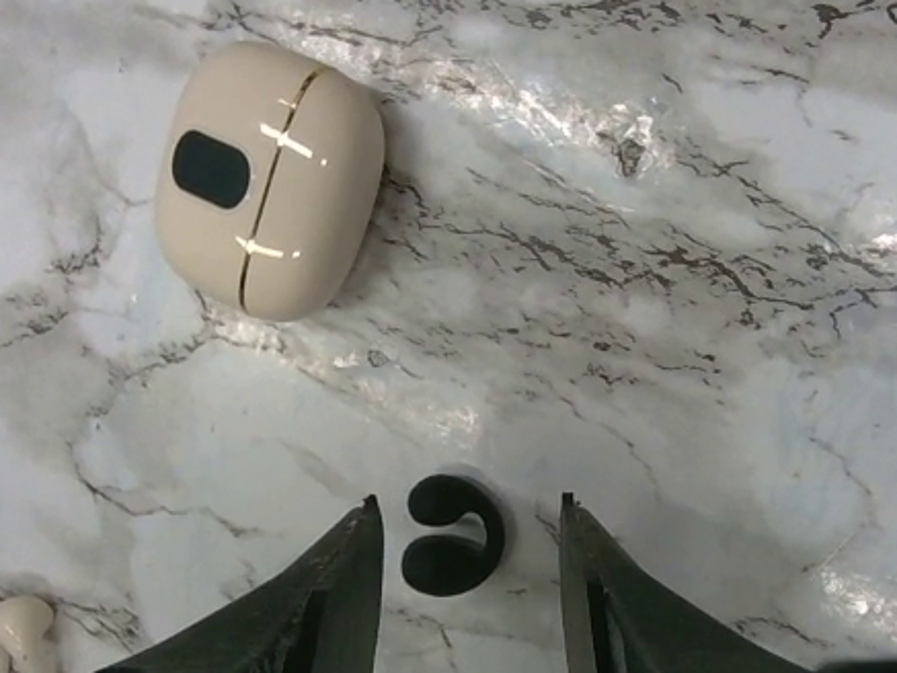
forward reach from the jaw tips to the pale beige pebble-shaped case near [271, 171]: 6cm.
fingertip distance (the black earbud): 4cm.
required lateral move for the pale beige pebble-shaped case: Left.
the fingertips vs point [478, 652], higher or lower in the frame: Higher.
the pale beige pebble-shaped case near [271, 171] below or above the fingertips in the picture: Above.
